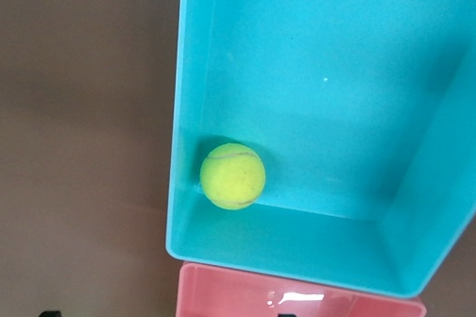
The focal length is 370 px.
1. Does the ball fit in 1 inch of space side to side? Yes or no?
no
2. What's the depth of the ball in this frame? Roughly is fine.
14 inches
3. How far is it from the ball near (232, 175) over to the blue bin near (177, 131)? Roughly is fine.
3 inches
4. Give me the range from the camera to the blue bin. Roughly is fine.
11 inches
